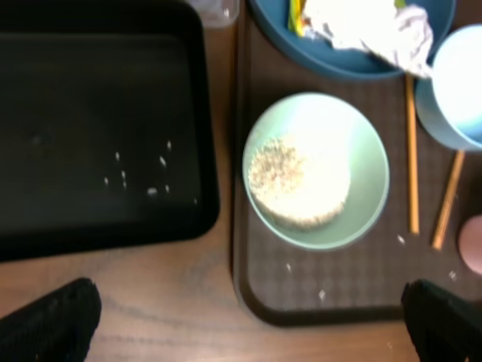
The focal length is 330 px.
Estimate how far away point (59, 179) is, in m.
0.252
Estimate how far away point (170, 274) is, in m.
0.265
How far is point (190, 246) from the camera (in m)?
0.271
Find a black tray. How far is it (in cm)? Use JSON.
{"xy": [68, 80], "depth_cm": 26.2}
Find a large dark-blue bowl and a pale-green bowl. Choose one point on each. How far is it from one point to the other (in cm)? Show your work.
Large dark-blue bowl: pixel (329, 66), depth ≈ 26.4 cm
Pale-green bowl: pixel (313, 116), depth ≈ 28.0 cm
Gap across the image ≈ 3.8 cm
Depth gap = 28.0 − 26.4 = 1.6 cm
Distance = √(gap across the image² + depth gap²) = √(3.8² + 1.6²) = 4.1 cm
